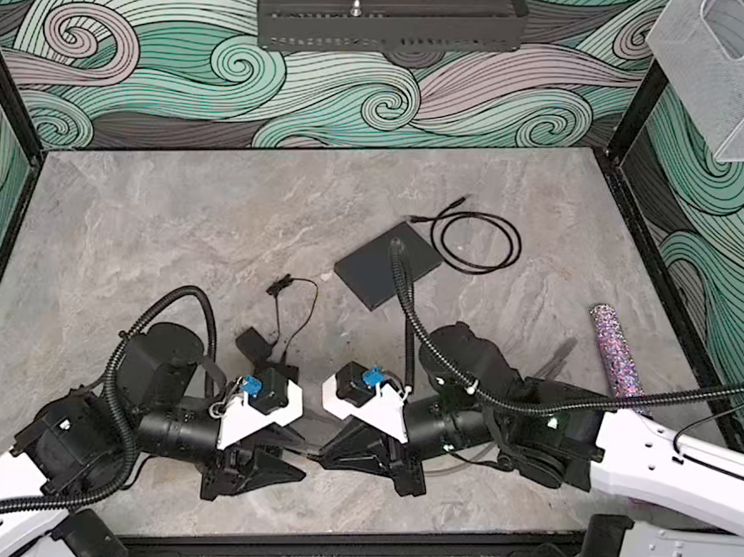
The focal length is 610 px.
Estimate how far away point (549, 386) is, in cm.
56.8
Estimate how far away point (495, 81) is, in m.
1.170
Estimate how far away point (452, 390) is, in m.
0.559
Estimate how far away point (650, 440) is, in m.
0.506
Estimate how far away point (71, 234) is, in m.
1.113
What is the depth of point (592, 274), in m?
1.060
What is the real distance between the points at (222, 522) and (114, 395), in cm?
35.6
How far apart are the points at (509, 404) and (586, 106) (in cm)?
87.8
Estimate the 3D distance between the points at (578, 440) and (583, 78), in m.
0.872
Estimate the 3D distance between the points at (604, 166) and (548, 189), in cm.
17.1
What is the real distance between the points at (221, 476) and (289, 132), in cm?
79.1
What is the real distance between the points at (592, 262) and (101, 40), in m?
0.961
